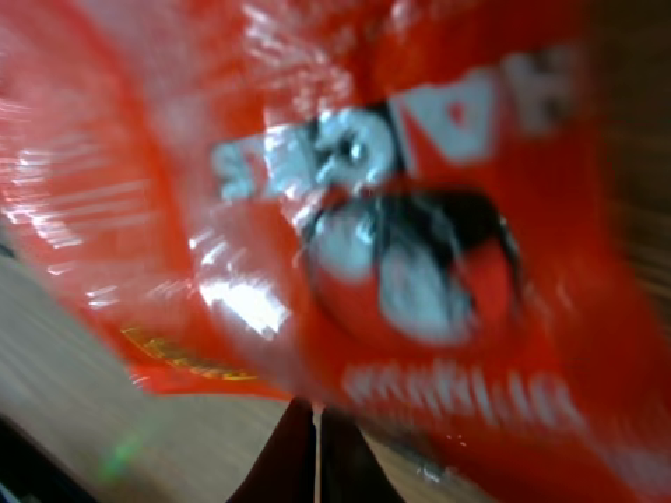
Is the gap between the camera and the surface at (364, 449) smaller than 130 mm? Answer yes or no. Yes.
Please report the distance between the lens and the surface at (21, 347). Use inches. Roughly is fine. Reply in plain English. Relative to the camera, the surface at (21, 347) sits at a depth of 9 in.
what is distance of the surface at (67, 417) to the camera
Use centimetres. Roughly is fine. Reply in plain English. The surface at (67, 417) sits 23 cm from the camera.
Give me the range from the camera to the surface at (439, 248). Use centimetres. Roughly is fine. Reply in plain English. The z-distance from the camera to the surface at (439, 248) is 7 cm.
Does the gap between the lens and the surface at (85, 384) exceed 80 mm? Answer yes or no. Yes.
